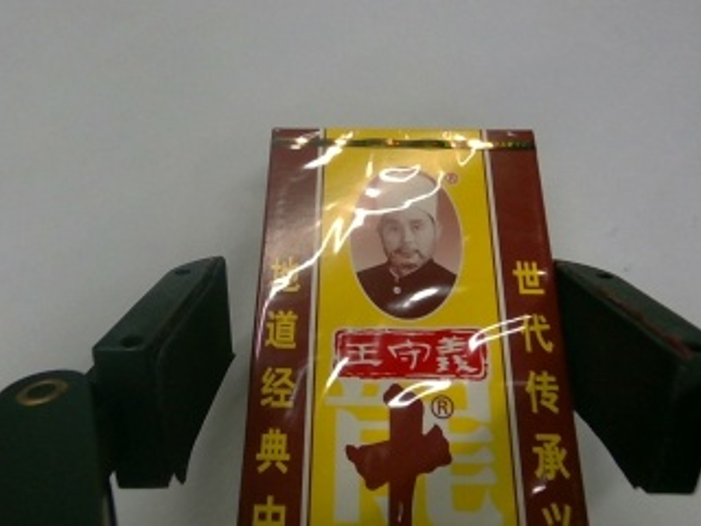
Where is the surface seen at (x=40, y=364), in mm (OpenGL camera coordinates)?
(-75, -25, -112)

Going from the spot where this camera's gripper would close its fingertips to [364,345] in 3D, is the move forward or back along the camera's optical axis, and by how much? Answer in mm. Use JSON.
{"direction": "back", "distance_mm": 22}

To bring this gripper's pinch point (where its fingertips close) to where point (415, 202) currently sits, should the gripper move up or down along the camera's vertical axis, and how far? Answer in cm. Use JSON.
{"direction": "up", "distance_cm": 1.9}

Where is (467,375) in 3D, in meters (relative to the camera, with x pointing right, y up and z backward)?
(0.022, -0.021, -0.088)

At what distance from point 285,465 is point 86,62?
0.453 feet

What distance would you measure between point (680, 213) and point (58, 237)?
166mm

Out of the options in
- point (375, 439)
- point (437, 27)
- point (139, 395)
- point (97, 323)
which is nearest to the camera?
point (139, 395)

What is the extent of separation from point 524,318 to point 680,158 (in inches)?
3.19

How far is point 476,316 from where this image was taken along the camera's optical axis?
9.2 centimetres

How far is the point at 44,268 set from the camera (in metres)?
0.12

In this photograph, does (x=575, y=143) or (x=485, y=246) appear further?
(x=575, y=143)

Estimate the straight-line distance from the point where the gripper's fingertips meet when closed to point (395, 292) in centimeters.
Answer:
1.9

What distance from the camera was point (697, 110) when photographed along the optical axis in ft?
0.46

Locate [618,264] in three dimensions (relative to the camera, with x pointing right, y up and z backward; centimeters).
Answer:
(6.8, 0.0, -12.2)

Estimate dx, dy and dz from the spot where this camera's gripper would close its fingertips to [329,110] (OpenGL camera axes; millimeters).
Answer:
(-14, 51, -26)

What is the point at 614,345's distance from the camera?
74mm

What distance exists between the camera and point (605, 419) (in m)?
0.08

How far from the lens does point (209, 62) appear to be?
5.75 inches

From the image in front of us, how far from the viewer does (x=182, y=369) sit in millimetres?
72

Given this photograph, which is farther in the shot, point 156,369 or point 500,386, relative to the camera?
point 500,386

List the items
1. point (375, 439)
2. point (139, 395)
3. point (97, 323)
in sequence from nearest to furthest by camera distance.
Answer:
point (139, 395)
point (375, 439)
point (97, 323)

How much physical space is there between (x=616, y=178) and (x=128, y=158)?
0.14 meters

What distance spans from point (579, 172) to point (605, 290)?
0.212 feet

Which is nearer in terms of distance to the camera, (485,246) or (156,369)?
(156,369)

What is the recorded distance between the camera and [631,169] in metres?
0.13

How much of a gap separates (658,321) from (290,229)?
0.07m

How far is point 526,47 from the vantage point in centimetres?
14.8
